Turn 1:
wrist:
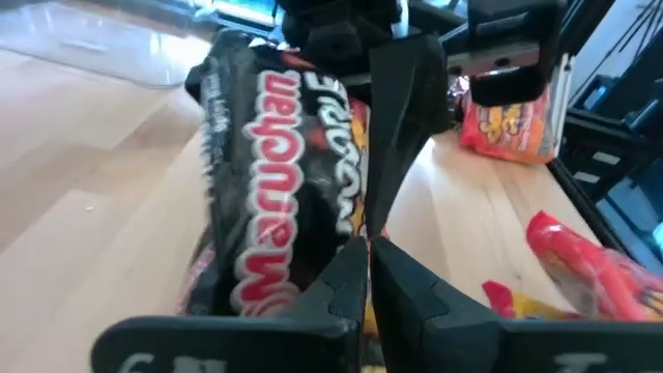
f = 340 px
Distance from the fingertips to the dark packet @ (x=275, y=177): 3.7 centimeters.
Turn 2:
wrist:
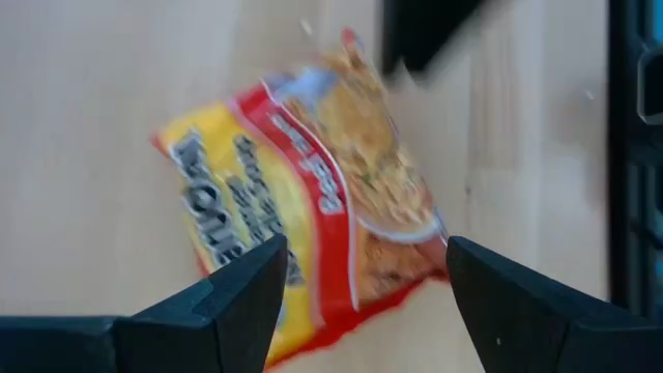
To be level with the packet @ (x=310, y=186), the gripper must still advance 4.8 centimeters.
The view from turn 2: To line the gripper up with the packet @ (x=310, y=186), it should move 2.1 centimeters to the left and 0.4 centimeters up.
